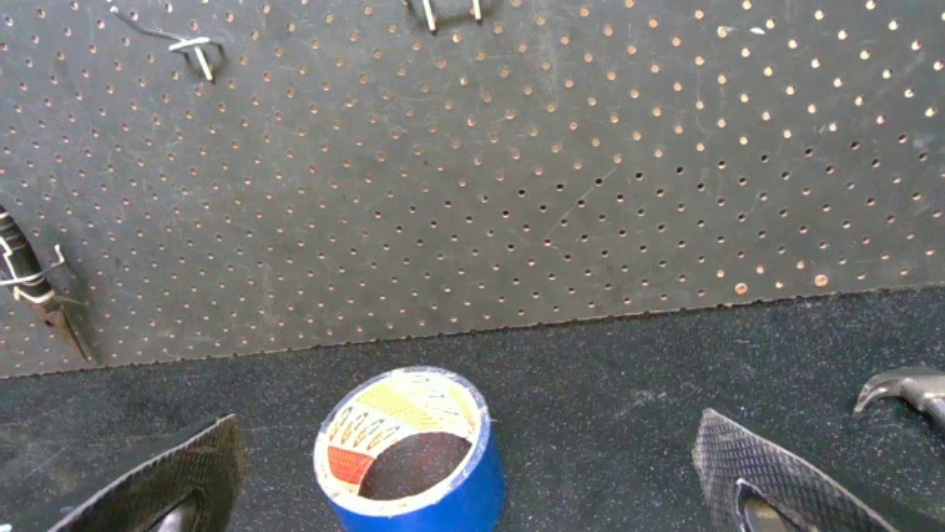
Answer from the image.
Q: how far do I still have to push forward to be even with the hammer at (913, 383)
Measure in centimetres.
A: 11.9 centimetres.
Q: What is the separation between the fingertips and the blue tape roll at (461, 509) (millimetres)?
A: 136 millimetres.
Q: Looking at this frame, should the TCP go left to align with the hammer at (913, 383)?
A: No.
